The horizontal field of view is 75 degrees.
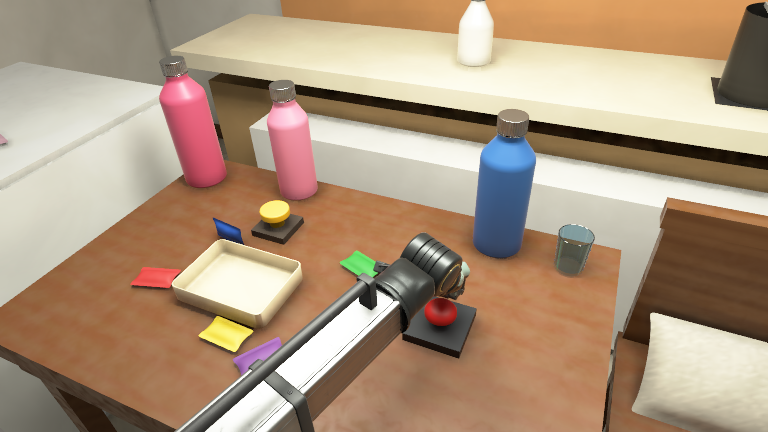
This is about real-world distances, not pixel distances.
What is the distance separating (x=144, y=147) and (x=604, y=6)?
166.5 centimetres

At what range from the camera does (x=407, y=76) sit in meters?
1.584

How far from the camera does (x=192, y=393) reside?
858mm

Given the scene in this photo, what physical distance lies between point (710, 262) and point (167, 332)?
3.565 ft

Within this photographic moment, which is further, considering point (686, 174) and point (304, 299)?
point (686, 174)

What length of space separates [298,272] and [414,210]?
0.358 m

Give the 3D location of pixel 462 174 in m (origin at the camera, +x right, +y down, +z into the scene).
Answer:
(0.248, -0.131, 1.578)

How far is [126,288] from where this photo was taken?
3.505 feet

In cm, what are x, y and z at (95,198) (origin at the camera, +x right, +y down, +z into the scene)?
(-82.4, -5.0, 142.6)

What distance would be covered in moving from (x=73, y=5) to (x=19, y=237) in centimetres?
168.3

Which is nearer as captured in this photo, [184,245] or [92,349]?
[92,349]

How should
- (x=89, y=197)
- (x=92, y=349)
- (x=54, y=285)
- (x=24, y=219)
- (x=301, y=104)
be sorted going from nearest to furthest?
1. (x=92, y=349)
2. (x=54, y=285)
3. (x=24, y=219)
4. (x=89, y=197)
5. (x=301, y=104)

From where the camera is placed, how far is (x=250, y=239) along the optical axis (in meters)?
1.185

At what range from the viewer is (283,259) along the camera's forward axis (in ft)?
3.493

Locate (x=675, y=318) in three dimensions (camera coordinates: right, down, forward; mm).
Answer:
(639, 225, 1094)

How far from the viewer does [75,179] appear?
135.6 cm

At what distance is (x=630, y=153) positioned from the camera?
1.503 meters

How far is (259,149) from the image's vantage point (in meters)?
1.891

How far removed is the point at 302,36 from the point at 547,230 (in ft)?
3.863

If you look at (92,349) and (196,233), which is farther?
(196,233)

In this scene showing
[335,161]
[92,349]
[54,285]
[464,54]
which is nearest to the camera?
[92,349]

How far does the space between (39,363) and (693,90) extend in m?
1.720

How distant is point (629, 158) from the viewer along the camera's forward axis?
1513 mm
